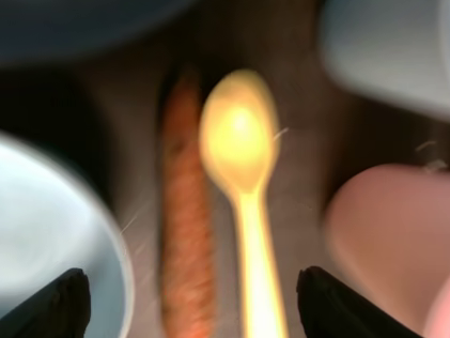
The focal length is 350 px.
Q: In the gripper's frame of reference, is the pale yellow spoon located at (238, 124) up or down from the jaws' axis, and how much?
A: Up 21 millimeters
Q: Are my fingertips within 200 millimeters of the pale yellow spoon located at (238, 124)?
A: Yes
